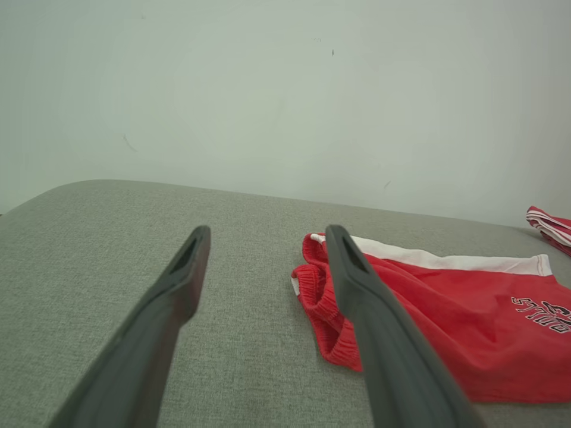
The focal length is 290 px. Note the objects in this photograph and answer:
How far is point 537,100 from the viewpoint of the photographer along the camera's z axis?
22.29 inches

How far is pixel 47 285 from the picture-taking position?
218 mm

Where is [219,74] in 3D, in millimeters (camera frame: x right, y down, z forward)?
(-119, -250, 502)

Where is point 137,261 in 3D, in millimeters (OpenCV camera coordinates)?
(-135, 44, 255)

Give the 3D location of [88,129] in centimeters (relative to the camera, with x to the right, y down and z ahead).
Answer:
(-38.0, -16.2, 52.0)

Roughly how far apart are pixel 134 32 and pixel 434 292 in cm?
57.6

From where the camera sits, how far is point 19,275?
0.733 feet

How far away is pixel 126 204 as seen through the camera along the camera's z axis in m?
0.35

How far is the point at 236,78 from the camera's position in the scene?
0.51m

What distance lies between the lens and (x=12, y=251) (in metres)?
0.25

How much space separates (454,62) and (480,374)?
1.762 ft

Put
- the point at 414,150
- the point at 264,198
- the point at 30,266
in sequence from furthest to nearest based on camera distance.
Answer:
the point at 414,150
the point at 264,198
the point at 30,266

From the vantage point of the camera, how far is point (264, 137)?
21.79 inches

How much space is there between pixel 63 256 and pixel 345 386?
0.26 m

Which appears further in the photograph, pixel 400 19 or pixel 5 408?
pixel 400 19

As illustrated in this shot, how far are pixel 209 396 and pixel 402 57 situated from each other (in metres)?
0.58

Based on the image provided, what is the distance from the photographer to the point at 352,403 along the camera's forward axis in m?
0.18

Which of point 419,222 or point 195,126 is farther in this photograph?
point 195,126

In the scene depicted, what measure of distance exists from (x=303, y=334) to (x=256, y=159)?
410mm

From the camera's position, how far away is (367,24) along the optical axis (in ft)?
1.60

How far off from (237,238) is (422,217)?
0.31m

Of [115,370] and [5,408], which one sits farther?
[5,408]

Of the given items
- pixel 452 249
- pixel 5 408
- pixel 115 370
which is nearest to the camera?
pixel 115 370
